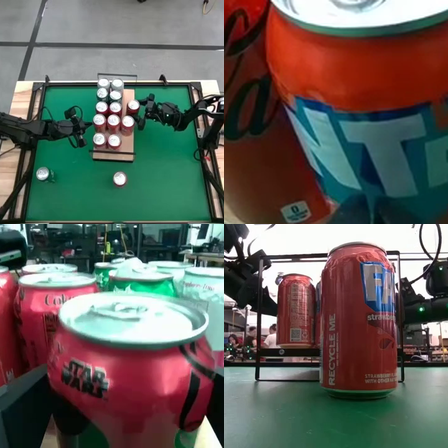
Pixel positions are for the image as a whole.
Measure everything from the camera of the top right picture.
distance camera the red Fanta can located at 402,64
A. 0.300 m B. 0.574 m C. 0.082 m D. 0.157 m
C
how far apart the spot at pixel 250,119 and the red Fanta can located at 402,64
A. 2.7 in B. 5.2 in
A
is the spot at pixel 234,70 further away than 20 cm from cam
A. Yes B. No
B
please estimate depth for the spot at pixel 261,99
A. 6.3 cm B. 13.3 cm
B
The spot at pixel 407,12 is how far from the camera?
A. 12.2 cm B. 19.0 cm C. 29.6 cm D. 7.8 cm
D
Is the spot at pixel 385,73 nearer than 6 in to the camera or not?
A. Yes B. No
A
